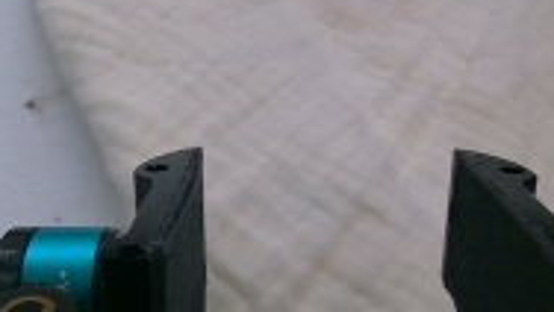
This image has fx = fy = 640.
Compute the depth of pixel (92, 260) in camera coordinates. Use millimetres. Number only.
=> 78
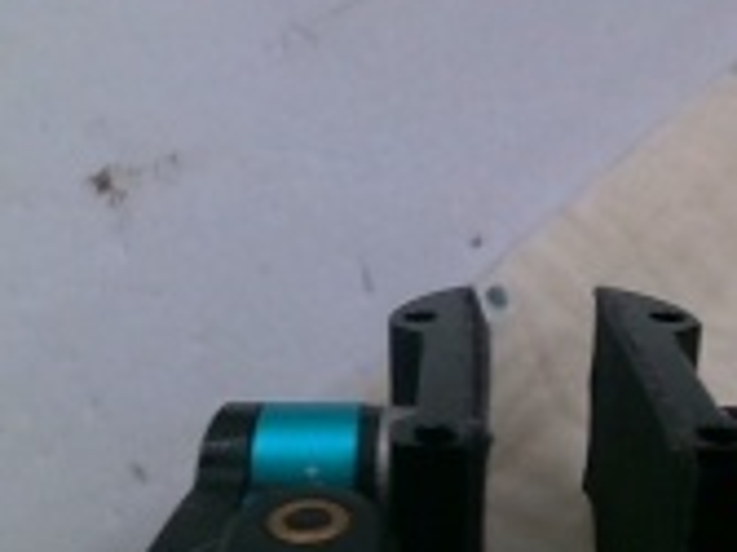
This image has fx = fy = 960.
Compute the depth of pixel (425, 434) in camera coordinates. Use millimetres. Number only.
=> 75
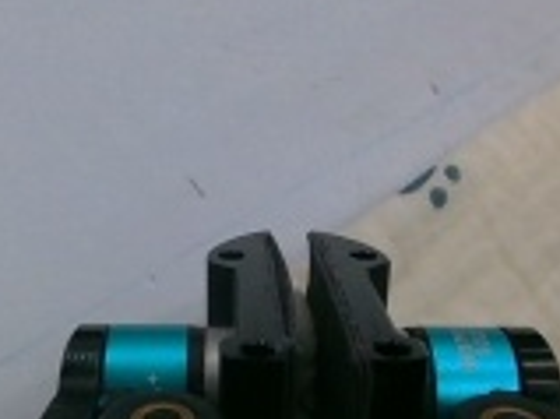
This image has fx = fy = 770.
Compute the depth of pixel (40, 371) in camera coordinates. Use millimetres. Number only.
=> 135
